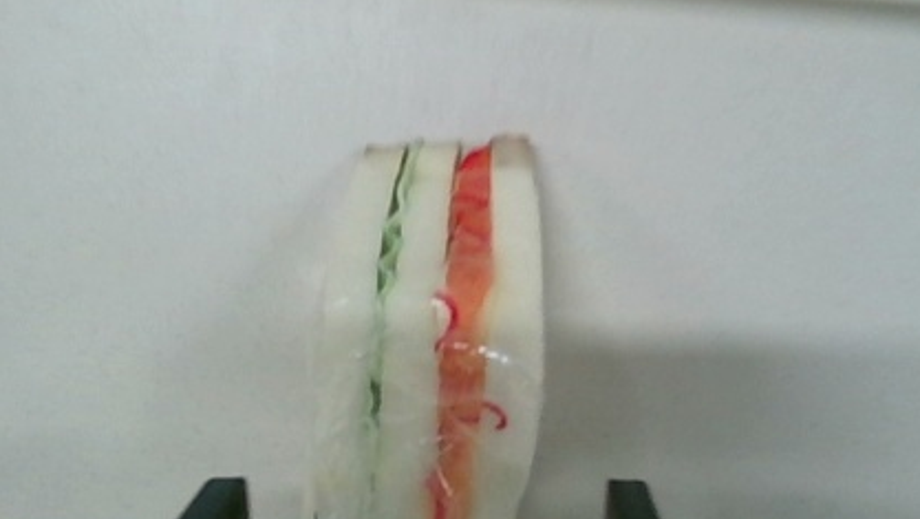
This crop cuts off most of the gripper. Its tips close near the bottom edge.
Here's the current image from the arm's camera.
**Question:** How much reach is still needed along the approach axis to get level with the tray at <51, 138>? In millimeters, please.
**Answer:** Approximately 80 millimeters

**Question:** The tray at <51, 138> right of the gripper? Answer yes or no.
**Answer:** No

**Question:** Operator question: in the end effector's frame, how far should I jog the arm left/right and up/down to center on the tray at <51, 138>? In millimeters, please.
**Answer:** Left 108 millimeters and up 67 millimeters

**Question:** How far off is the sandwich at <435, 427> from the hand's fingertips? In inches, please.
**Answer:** Approximately 0.6 inches

